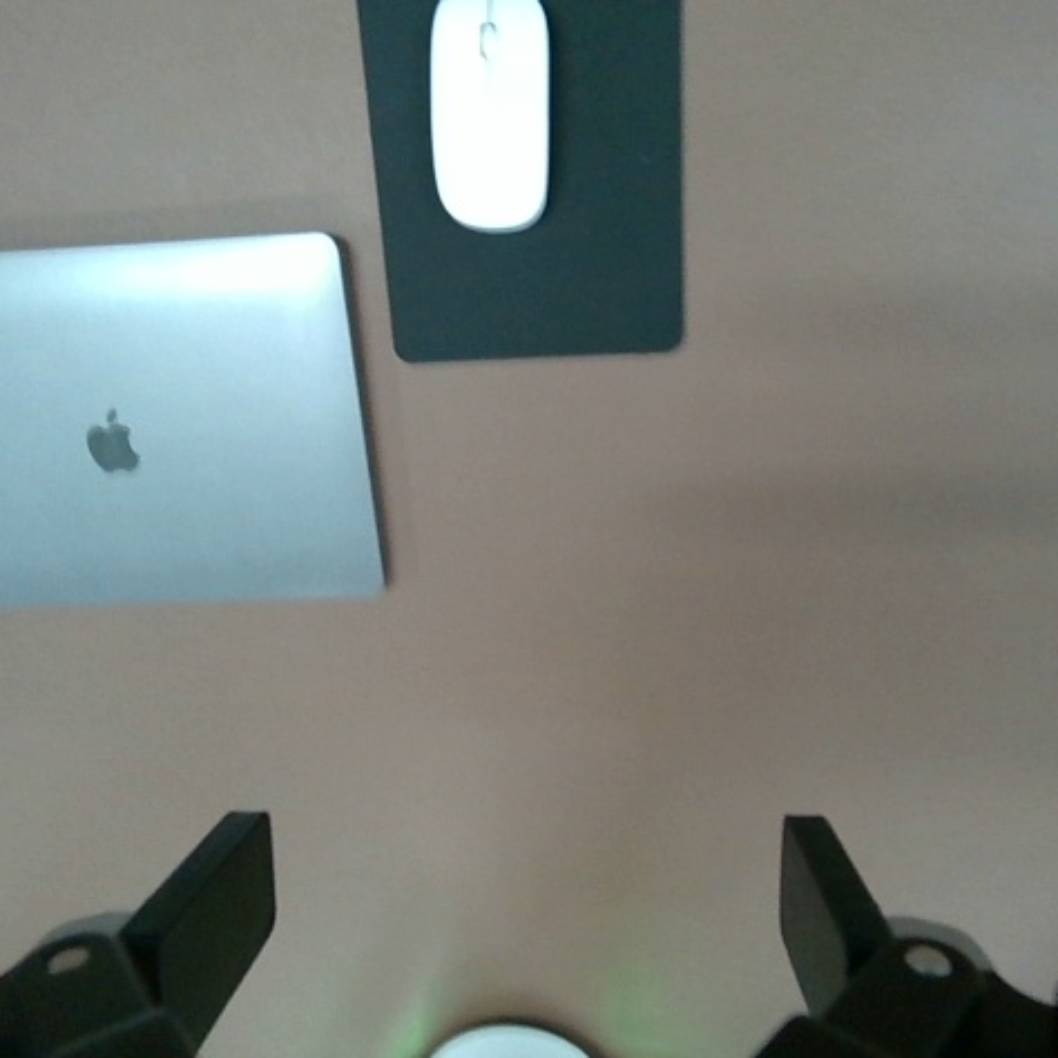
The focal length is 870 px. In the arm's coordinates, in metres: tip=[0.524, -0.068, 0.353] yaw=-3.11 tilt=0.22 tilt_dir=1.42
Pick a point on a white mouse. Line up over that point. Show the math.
White mouse: at (492, 30)
Where the gripper would land: (586, 454)
Error right in the image ≈ -0.041 m
Error up in the image ≈ 0.218 m
Image right, in the arm's axes = (cos(yaw), sin(yaw)) = (cos(-3.11), sin(-3.11)) = (-1.000, -0.032)
Image up, in the arm's axes = (-sin(yaw), cos(yaw)) = (0.032, -1.000)
Move = error right * image right + error up * image up = -0.041 * (-1.000, -0.032) + 0.218 * (0.032, -1.000) = (0.048, -0.217) m
Target = tip + move = (0.524, -0.068) + (0.048, -0.217) = (0.572, -0.285) m
Length of the move = sqrt(0.048^2 + (-0.217)^2) = 0.222 m
Lined up before moving (within 0.02 m)? 0.222 >= 0.02, so no
